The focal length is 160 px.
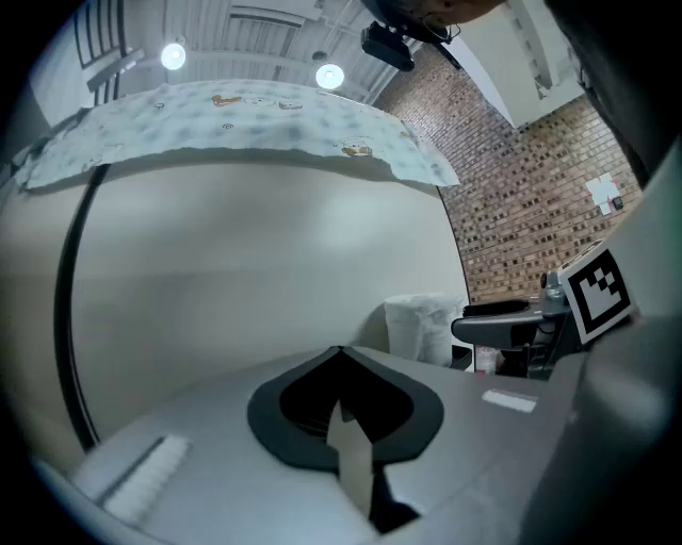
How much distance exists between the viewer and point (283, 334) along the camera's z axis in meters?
0.19

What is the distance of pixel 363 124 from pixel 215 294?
1.580 feet

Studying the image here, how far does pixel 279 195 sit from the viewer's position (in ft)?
0.76

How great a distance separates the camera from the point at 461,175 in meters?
1.85

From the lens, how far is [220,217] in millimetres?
189

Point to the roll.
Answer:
(421,328)

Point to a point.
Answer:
(341,351)

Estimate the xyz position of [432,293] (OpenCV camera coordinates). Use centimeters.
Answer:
(18.9, 4.7, 30.9)

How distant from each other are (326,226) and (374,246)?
0.09m

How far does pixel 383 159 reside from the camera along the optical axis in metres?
0.29

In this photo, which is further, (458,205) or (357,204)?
(458,205)

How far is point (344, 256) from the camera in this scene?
25.0 cm

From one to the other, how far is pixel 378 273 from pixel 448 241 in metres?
0.26

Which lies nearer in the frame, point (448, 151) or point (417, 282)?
point (417, 282)

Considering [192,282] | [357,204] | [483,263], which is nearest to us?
[192,282]

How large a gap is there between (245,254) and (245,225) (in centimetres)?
4.5

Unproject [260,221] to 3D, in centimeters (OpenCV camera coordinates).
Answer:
(-11.7, -7.1, 21.1)

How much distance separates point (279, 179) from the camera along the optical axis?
0.24 metres

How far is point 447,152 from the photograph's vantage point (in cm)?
200.2
